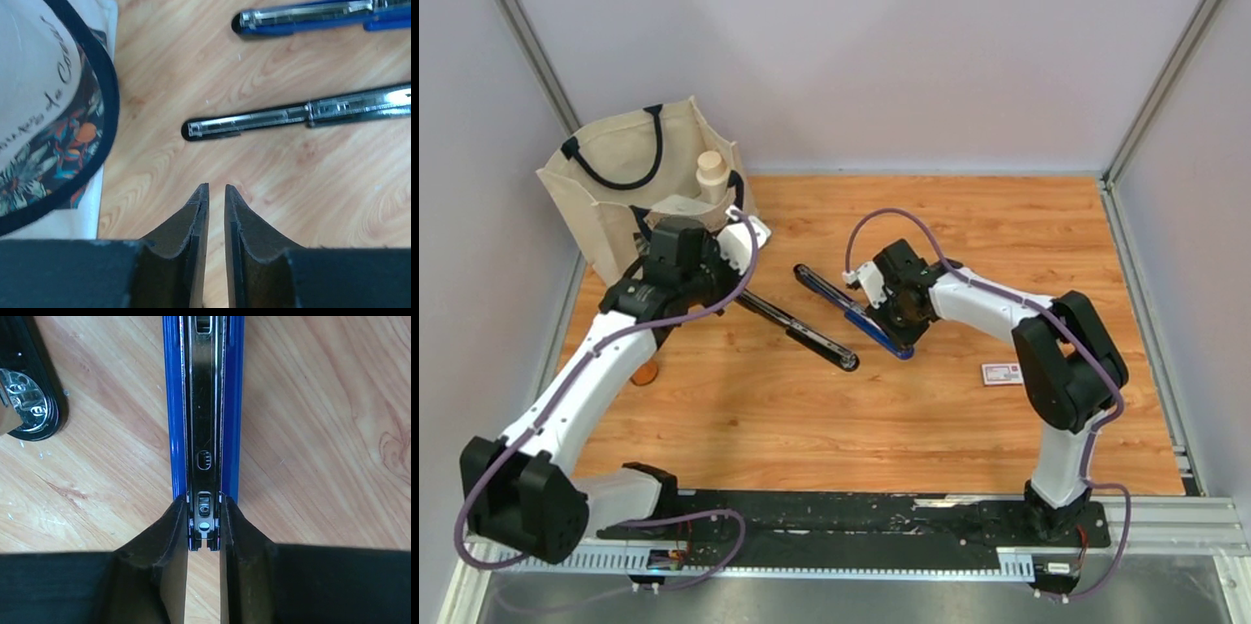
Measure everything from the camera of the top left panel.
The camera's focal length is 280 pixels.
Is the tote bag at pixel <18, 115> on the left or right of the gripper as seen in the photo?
I'd say left.

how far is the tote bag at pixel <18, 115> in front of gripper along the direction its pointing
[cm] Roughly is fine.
7 centimeters or so.

